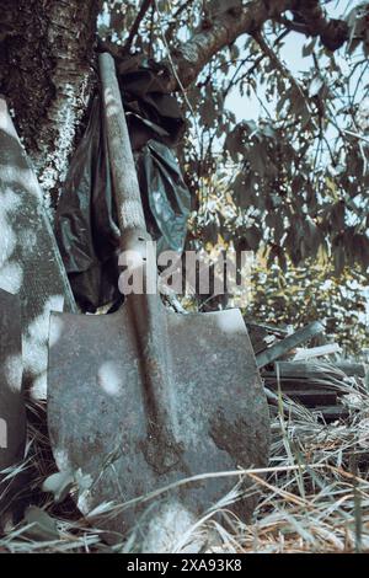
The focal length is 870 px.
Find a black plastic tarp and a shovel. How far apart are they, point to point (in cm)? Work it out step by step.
Black plastic tarp: pixel (97, 196), depth ≈ 183.3 cm
Shovel: pixel (151, 390), depth ≈ 141.8 cm
Gap across the image ≈ 38.2 cm
Depth gap = 183.3 - 141.8 = 41.5 cm
Straight-line distance = sqrt(gap across the image^2 + depth gap^2) = sqrt(38.2^2 + 41.5^2) = 56.4 cm
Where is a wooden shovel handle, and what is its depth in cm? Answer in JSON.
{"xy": [121, 151], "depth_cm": 173.9}
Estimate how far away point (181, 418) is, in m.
1.403
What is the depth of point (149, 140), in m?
1.980
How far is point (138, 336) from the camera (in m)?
1.493
